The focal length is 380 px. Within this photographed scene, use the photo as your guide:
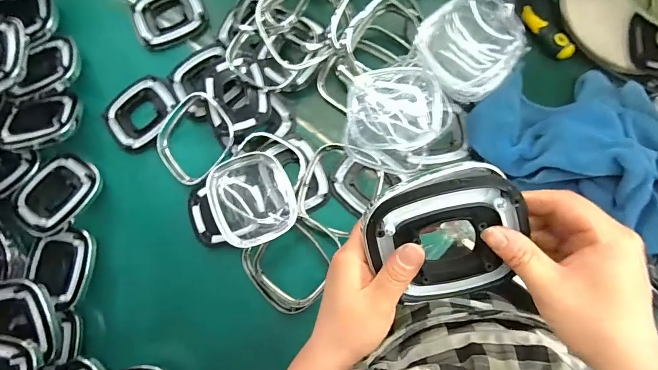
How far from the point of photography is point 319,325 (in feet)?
0.981

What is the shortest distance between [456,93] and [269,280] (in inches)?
13.61

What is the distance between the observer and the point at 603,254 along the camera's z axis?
0.237 m

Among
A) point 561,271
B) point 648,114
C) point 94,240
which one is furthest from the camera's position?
point 94,240

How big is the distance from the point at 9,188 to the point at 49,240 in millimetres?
96

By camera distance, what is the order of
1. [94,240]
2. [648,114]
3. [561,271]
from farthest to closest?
1. [94,240]
2. [648,114]
3. [561,271]

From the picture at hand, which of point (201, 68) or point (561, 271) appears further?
point (201, 68)

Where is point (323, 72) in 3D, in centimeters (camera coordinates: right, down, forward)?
(-0.9, -15.8, 53.9)

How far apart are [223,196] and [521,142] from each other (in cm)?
38.8

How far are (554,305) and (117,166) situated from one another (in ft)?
1.839

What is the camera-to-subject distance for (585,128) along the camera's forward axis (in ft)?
1.531

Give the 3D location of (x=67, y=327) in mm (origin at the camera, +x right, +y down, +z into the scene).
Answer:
(-362, 198, 505)

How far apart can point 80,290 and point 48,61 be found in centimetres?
33.5

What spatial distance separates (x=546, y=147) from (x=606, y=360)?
0.301 m

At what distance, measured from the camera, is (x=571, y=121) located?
0.476 meters

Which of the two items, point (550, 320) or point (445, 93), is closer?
point (550, 320)

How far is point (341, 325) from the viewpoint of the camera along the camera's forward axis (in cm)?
28.0

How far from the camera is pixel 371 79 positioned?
1.647ft

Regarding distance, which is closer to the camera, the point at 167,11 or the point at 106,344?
the point at 106,344

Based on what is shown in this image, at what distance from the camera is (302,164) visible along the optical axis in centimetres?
51.4

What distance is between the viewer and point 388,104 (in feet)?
1.659

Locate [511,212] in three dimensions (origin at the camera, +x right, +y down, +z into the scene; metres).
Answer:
(0.128, 0.020, 0.272)

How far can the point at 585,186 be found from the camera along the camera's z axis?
1.603 feet
